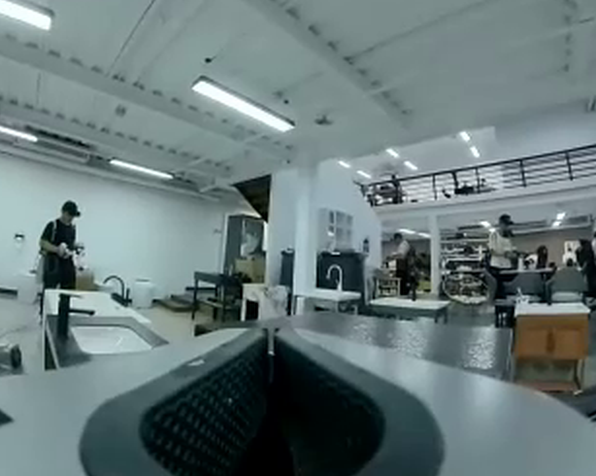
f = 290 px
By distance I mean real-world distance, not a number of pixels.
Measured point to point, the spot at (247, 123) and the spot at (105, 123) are 2.18 m apart.
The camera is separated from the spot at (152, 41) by 1.92 m.
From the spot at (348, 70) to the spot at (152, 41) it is 1.73 m.
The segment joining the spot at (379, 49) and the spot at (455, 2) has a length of 0.72 m.
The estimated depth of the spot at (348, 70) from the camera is 2.25 m.
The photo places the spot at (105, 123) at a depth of 3.52 m.
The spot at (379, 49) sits 2.06 m from the camera.
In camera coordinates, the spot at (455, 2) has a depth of 1.48 m.
